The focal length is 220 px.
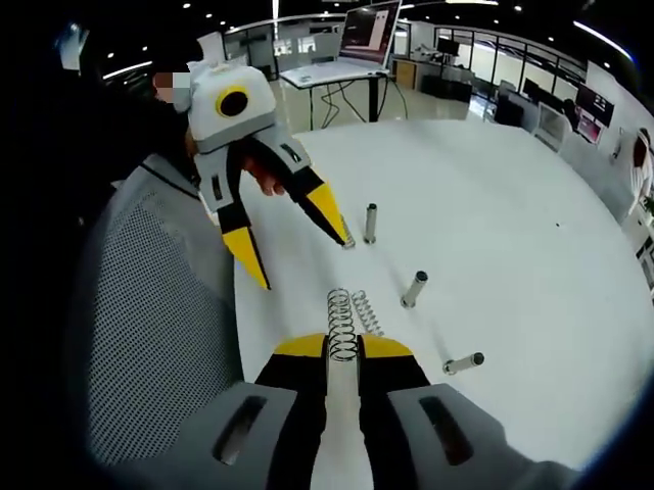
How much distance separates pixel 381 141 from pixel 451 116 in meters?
3.307

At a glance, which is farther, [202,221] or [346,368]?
[202,221]

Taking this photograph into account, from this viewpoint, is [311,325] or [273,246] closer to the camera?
[311,325]

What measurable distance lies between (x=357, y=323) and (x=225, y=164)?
7.65 inches

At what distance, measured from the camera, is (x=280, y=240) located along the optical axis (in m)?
0.288

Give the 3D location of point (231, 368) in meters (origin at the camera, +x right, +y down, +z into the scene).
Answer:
(-0.118, 0.144, 0.196)

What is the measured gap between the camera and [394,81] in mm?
3980

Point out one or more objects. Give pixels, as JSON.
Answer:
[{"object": "spring", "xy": [340, 311]}]

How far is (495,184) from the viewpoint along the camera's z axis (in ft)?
1.151

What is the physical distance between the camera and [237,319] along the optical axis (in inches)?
8.57

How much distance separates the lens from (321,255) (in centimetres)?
26.8

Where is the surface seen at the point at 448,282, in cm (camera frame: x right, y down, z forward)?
(13.4, 4.8, 23.0)

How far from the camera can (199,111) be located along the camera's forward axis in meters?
0.114

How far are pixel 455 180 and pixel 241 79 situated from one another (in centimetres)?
38.5

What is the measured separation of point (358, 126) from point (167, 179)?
0.489 metres

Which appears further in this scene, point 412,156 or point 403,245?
point 412,156

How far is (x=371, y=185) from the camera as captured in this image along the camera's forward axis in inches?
13.89

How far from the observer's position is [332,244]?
0.278m
